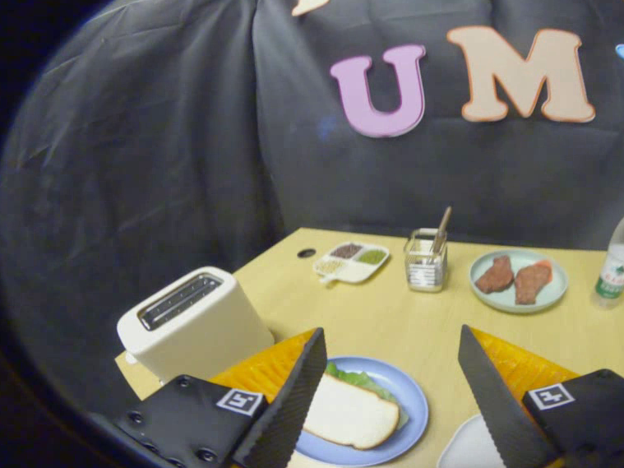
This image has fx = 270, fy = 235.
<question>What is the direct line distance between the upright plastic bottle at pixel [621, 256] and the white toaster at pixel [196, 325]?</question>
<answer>0.623 m</answer>
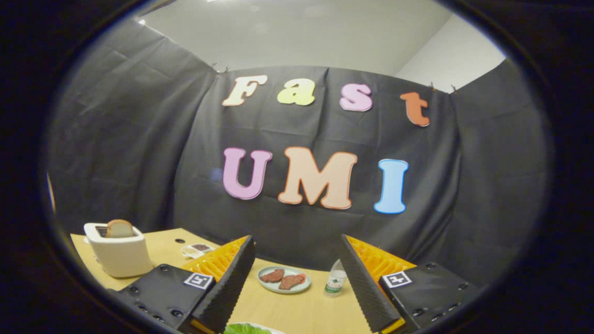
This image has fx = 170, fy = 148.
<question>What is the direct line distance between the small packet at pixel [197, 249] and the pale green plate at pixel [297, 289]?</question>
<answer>0.471 m</answer>
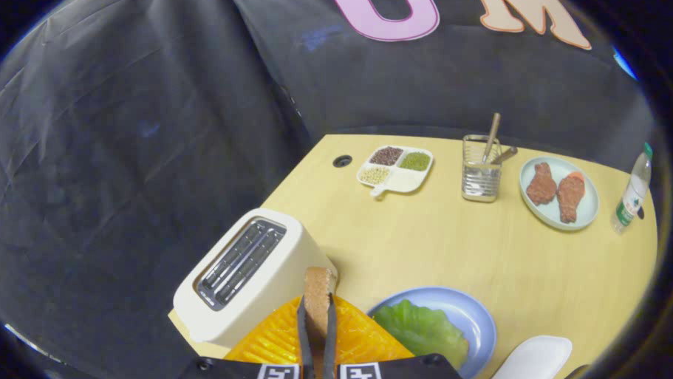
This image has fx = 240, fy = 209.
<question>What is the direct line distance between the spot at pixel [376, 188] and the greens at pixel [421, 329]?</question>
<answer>0.328 m</answer>
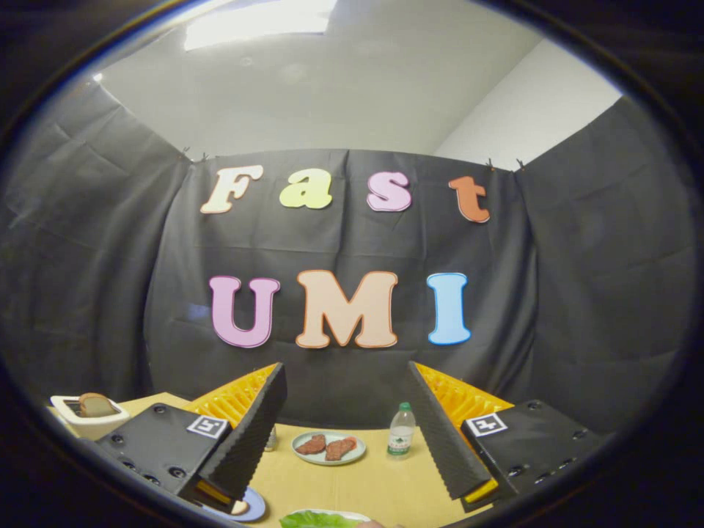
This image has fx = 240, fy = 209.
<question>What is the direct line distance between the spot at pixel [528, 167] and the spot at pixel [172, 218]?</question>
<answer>1.819 m</answer>
